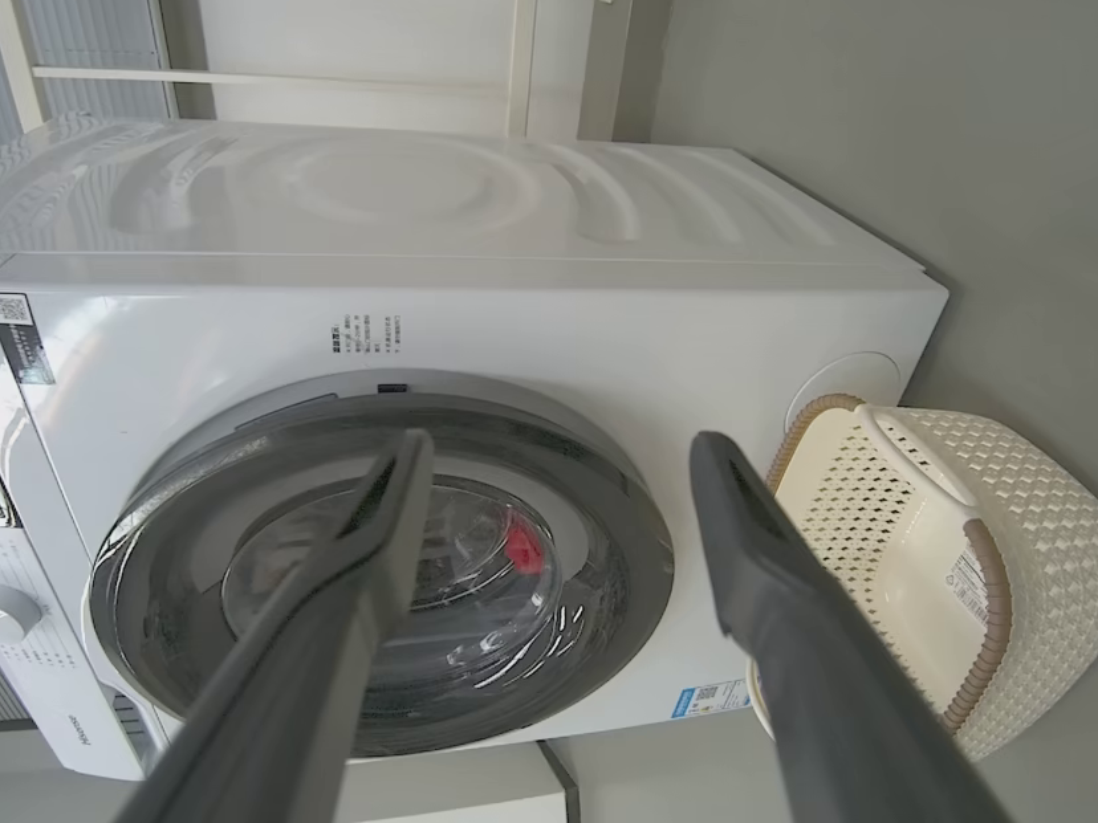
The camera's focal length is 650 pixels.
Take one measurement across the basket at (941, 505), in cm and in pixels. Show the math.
Real span ≈ 22.7 cm
Edge pixels: (864, 402), (1075, 682)
Span in pixels = √((1075 - 864)² + (682 - 402)²) = 351 px
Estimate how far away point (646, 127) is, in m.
1.229
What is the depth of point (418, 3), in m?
1.234
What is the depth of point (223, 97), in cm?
129.6
